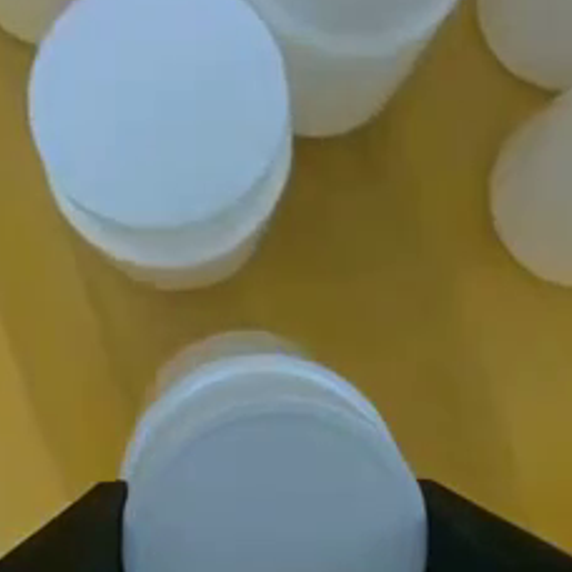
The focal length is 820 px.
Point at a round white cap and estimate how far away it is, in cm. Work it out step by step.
Location: (159, 99)
Endpoints: (31, 99), (287, 99)
Size in pixels = 287 - 31 = 256 px
Real size ≈ 3.5 cm
Depth = focal length * real size / size in pixels = 820 * 3.5 / 256 = 11.2 cm
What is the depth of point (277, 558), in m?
0.093
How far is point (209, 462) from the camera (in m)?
0.092
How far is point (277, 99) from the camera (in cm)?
11.0
